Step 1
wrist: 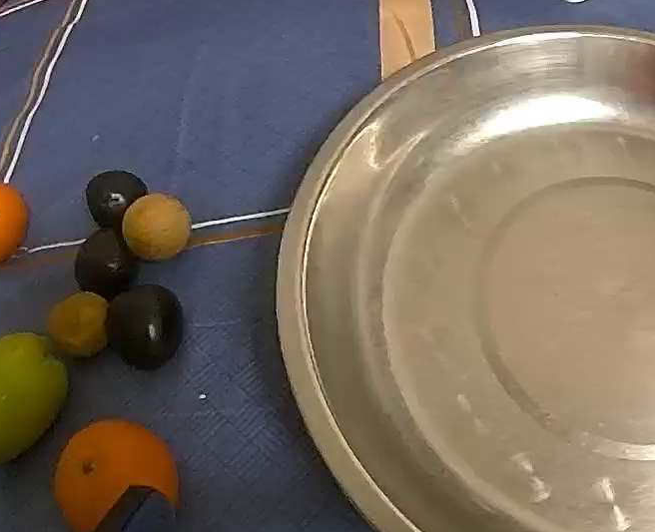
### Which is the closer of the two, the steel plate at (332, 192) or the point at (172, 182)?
The steel plate at (332, 192).

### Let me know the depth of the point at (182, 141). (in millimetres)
270 mm.

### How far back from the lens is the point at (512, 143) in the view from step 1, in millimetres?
239 mm.

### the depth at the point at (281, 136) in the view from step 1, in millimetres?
260 mm.

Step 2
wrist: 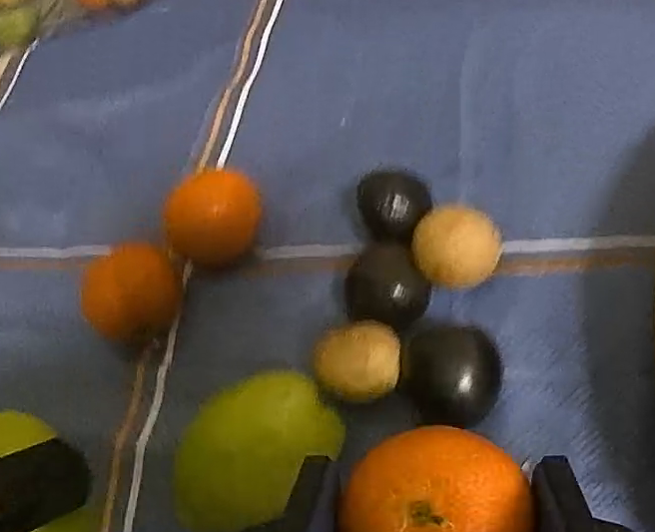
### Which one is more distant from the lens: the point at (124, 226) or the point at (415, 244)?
The point at (124, 226).

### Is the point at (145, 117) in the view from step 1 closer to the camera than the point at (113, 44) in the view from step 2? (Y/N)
Y.

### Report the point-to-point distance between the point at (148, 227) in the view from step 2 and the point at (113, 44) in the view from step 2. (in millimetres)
165 mm.

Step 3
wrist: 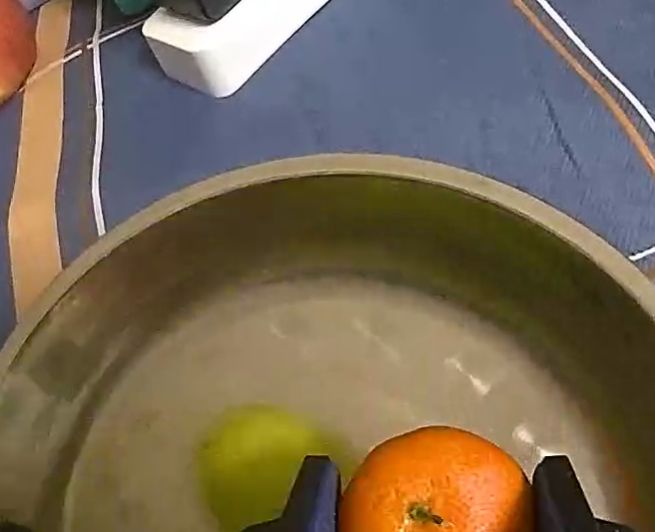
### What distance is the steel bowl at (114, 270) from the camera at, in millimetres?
190 mm.

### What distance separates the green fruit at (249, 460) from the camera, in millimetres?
171 mm.

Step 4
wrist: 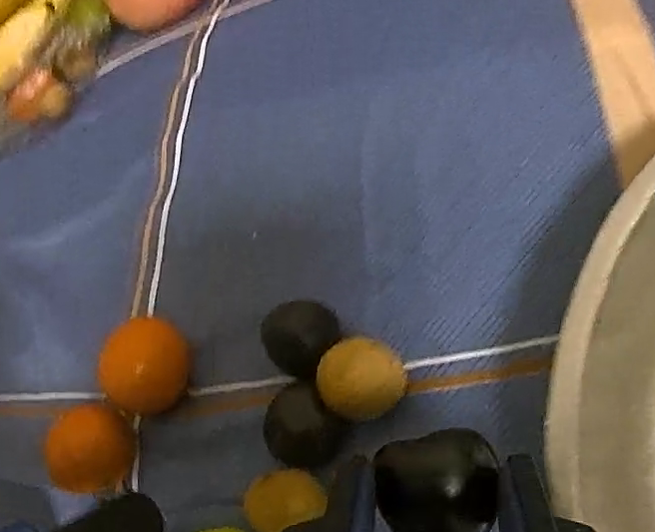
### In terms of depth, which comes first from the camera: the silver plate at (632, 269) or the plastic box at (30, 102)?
The silver plate.

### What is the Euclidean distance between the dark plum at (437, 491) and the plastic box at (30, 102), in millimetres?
372 mm.

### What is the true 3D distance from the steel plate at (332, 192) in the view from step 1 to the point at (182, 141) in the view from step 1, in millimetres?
98 mm.

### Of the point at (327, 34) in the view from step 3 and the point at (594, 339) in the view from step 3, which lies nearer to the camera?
The point at (594, 339) in the view from step 3.

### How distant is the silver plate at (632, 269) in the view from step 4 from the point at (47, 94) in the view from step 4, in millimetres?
354 mm.

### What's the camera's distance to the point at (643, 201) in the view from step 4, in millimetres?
151 mm.

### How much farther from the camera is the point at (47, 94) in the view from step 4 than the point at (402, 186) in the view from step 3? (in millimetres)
183 mm.

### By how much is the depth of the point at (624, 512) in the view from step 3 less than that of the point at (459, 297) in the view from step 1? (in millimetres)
68 mm.

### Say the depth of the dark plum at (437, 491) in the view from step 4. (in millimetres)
115 mm.

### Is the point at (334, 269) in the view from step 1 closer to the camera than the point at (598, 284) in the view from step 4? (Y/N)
N.

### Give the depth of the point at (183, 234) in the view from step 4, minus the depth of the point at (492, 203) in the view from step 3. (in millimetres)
104 mm.

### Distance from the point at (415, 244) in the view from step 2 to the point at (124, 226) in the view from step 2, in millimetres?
134 mm.

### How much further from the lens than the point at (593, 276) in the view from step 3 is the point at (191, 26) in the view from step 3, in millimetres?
91 mm.

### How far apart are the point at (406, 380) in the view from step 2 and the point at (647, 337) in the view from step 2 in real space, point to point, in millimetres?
74 mm.

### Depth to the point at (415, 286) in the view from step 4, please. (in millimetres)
204 mm.

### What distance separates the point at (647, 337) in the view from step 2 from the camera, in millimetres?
163 mm.

